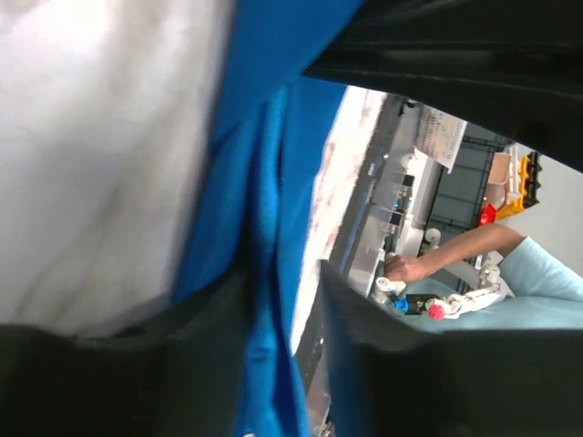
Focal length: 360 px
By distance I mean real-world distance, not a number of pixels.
**Question:** For the log: distance between point (375,331) and point (511,157)? Round it. Tell me briefly.
**Answer:** About 269 cm apart.

**Question:** From this vantage point, how far off is point (375,331)? Round it. Tell me briefly.
**Answer:** Looks like 7 cm.

**Question:** distance from point (216,337) to point (300,305)? Round it. Tell me briefly.
**Answer:** Estimated: 19 cm.

**Question:** Depth of point (300,305) from the viewer? Round it. Tell me briefly.
**Answer:** 27 cm, roughly.

**Question:** Need depth of point (216,337) from the camera. Round it. Tell me briefly.
**Answer:** About 8 cm.

**Question:** how far apart point (230,269) and point (158,153)
Round it. Tell me briefly.
**Answer:** Close to 5 cm.

